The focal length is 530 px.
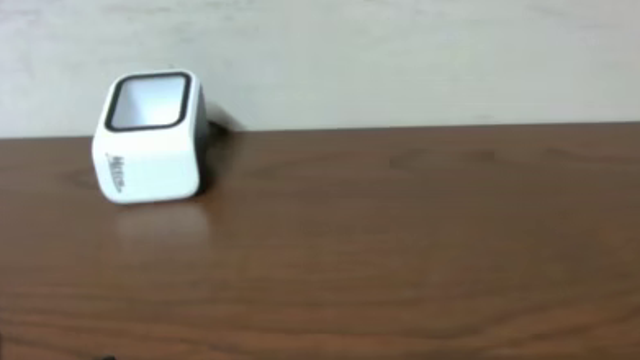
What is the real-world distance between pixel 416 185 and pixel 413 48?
0.158 metres

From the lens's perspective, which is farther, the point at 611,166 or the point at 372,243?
the point at 611,166

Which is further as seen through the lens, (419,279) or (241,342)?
(419,279)

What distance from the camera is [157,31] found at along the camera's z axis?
573 mm

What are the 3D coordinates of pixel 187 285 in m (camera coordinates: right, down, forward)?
(-0.092, 0.075, 0.383)

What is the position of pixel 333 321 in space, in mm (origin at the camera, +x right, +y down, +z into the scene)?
(9, 89, 333)

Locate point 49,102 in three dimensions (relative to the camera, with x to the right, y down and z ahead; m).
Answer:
(-0.293, -0.084, 0.626)

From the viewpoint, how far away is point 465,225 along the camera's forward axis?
41.0 centimetres

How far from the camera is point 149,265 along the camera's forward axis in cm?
40.8

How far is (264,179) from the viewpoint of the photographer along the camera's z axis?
512 mm

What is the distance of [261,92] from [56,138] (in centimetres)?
24.6

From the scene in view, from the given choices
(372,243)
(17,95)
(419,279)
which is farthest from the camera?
(17,95)

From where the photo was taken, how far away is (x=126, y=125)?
0.491m

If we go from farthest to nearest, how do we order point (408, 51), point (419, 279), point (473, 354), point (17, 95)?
point (17, 95) → point (408, 51) → point (419, 279) → point (473, 354)

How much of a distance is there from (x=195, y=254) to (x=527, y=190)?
28.0 cm

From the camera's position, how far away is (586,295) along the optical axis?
0.324 m

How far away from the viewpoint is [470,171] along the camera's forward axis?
0.484m

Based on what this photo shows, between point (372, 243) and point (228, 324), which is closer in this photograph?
point (228, 324)

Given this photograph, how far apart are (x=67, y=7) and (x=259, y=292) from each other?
1.261ft

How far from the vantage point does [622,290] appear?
32.3 centimetres

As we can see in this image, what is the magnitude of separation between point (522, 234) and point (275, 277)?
0.188 metres

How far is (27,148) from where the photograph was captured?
0.627 meters

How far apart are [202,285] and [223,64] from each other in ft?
0.913
